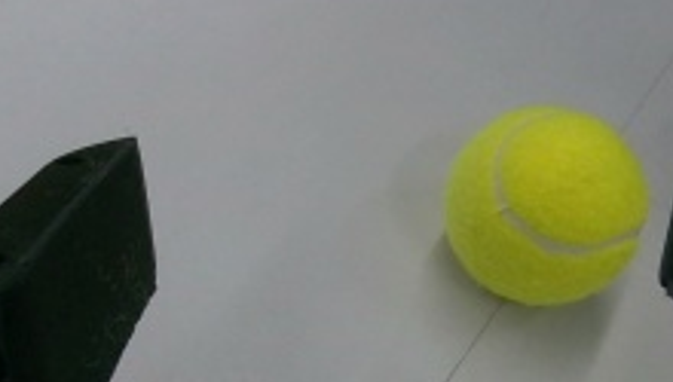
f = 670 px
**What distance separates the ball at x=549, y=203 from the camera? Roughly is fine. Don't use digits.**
nineteen centimetres

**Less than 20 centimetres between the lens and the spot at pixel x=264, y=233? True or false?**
false

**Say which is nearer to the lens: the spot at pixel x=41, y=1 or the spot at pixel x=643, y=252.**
the spot at pixel x=643, y=252

